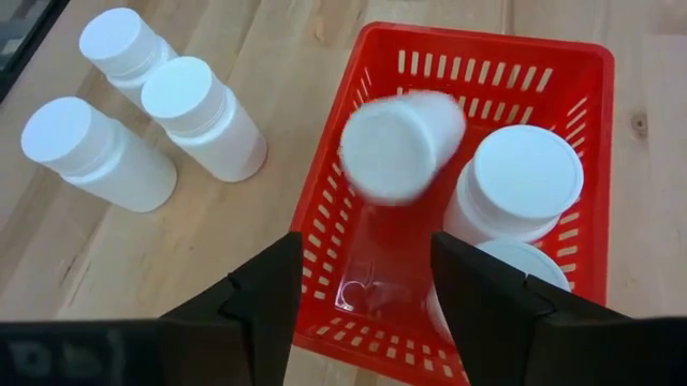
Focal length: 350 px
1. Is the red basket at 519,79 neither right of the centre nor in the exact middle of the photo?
No.
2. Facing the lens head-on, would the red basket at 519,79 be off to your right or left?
Left.
